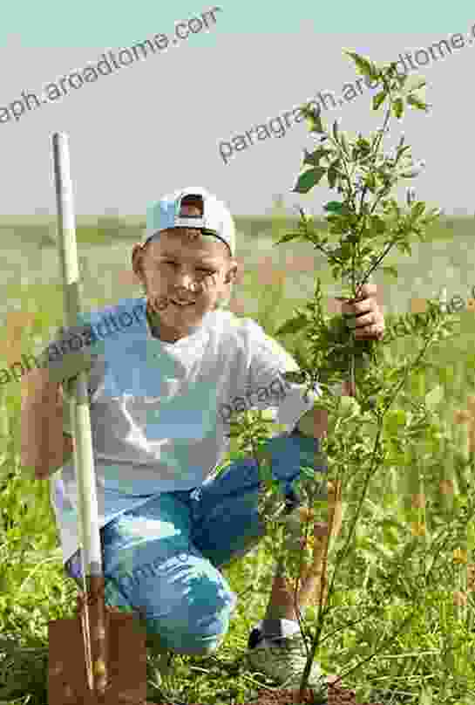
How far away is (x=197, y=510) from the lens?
325cm

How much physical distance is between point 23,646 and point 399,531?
1.24 meters

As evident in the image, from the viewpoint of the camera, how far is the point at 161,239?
3001 millimetres

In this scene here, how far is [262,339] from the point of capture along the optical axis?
3224 mm

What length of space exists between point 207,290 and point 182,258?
0.11 m

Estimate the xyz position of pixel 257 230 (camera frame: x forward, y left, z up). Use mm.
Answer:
(17637, -289, 1753)

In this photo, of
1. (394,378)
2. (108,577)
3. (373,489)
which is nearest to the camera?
(394,378)

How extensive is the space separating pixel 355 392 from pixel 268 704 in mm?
788

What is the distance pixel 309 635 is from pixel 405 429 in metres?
0.57

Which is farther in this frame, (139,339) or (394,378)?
(139,339)

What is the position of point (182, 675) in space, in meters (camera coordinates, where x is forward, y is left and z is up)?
(3.04, 0.14, -0.81)

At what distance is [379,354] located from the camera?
104 inches

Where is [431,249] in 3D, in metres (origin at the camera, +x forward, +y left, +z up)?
(13.23, -2.10, 1.10)

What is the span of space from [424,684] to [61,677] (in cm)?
88

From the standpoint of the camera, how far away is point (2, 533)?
11.6 ft

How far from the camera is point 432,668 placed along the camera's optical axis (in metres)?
2.99

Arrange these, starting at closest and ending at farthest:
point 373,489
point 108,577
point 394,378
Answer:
1. point 394,378
2. point 108,577
3. point 373,489

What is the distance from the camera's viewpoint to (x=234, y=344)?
126 inches

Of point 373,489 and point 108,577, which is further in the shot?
point 373,489

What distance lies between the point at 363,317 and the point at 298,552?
59 centimetres

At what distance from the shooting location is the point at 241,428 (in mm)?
2702

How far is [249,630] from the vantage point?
344 cm
